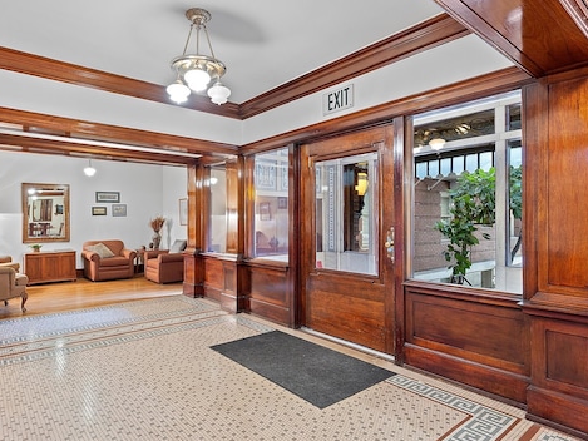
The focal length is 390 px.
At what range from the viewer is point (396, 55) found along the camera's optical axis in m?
3.49

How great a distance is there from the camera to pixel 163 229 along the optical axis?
31.9ft

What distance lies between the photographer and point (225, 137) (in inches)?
207

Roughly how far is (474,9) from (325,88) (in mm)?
2572

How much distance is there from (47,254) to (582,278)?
852 cm

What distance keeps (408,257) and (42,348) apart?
368 centimetres

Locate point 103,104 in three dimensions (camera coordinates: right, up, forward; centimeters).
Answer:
(-212, 129, 413)

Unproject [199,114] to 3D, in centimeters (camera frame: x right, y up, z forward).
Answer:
(-124, 139, 498)

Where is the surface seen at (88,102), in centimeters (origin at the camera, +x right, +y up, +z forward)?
(-224, 128, 402)

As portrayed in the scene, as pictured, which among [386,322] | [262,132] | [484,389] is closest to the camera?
[484,389]

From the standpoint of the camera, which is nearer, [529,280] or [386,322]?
[529,280]

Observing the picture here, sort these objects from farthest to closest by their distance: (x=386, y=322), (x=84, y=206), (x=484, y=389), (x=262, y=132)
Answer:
(x=84, y=206)
(x=262, y=132)
(x=386, y=322)
(x=484, y=389)

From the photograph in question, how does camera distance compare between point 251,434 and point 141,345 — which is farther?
point 141,345

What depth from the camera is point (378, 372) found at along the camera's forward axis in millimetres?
3365

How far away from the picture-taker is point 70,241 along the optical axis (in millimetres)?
8473

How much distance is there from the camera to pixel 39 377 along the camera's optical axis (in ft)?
9.99

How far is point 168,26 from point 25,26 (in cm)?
117

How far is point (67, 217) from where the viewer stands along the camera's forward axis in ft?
27.6

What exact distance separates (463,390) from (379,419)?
33.9 inches

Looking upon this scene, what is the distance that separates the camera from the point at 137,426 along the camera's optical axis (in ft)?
7.84

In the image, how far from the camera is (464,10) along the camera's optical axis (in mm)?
1703

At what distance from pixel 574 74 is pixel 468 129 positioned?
83 centimetres

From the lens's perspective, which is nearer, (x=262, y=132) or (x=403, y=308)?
(x=403, y=308)
